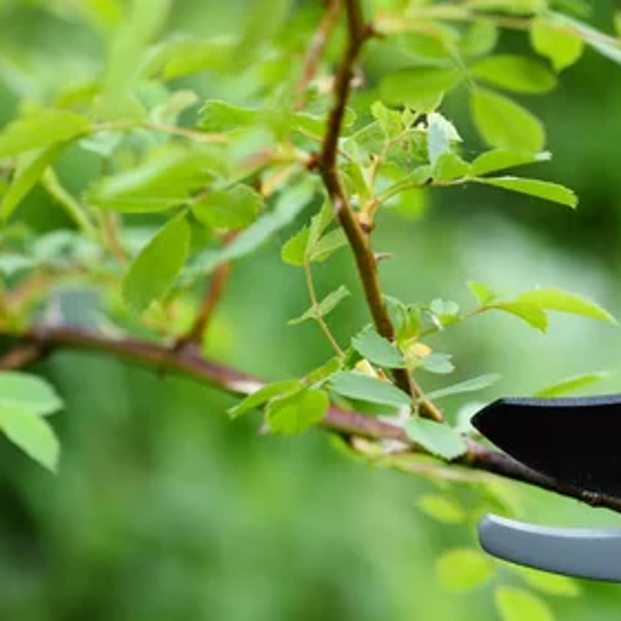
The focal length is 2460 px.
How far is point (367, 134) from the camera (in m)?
0.373
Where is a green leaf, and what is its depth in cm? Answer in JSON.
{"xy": [158, 182], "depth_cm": 33.3}
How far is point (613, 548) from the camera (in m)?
0.377
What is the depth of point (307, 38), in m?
0.328
